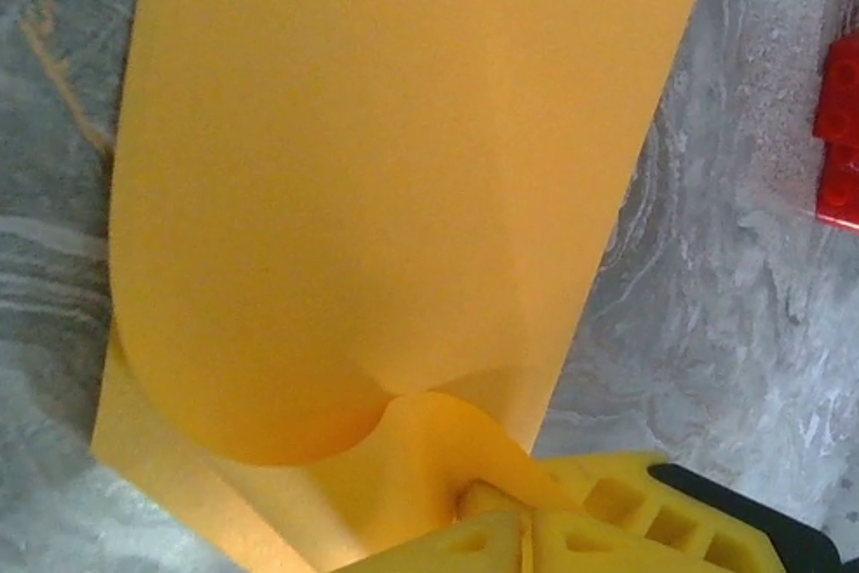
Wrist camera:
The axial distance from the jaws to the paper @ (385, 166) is 2.9 cm.
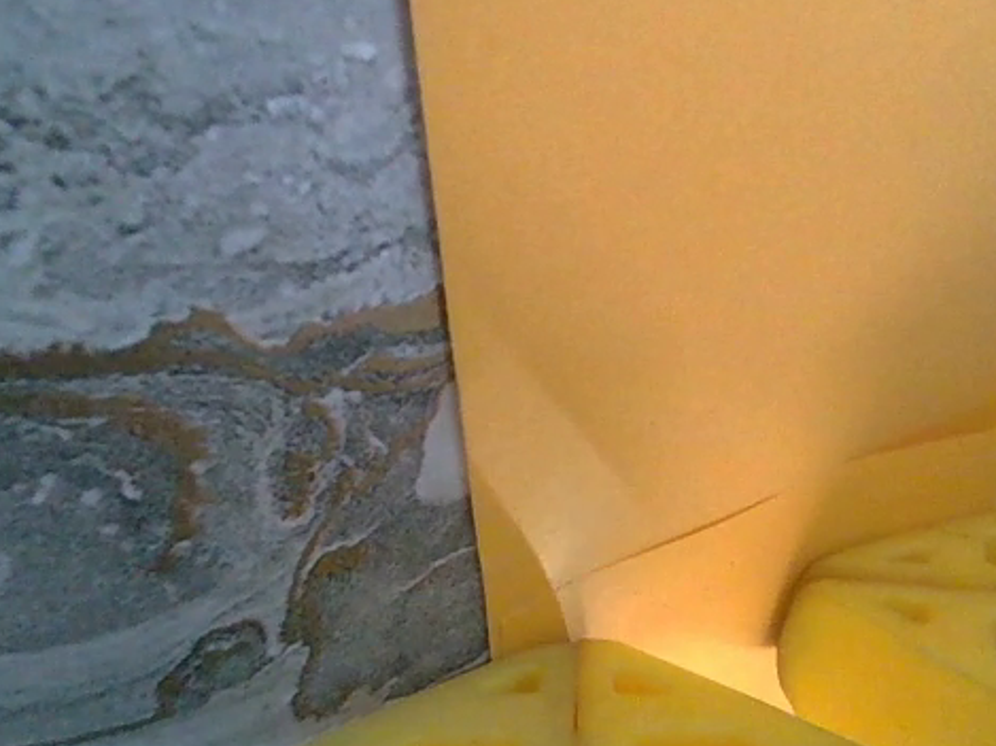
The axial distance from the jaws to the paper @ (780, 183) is 1.3 cm.
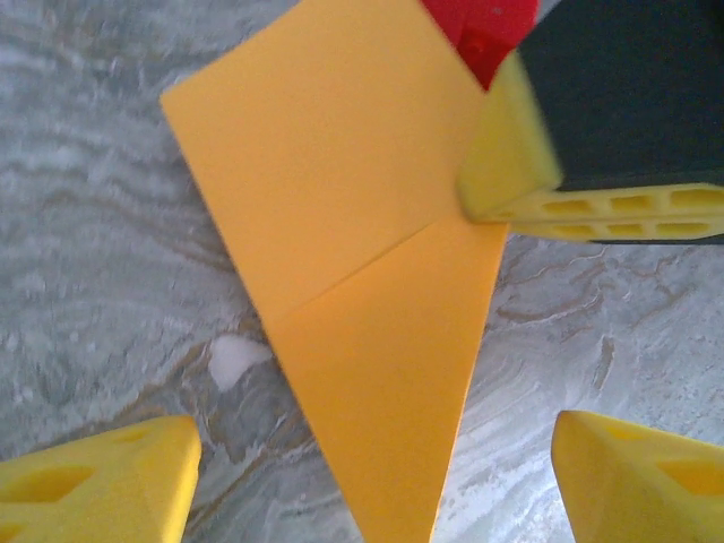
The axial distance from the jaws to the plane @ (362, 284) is 5.2 cm.
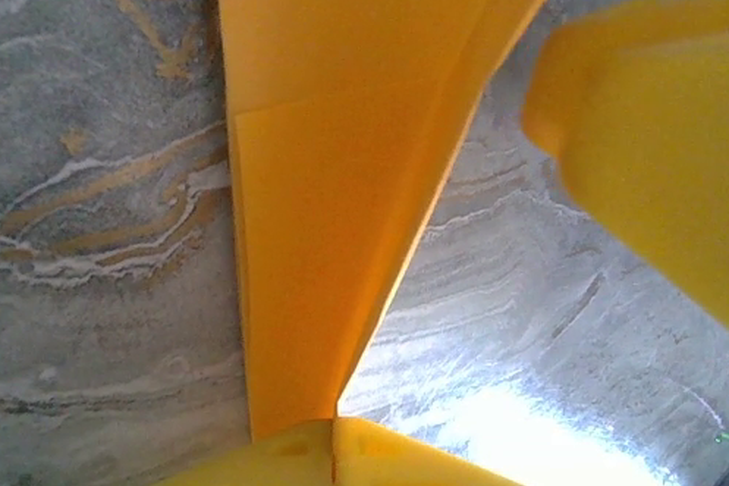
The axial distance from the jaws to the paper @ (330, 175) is 1.0 cm.
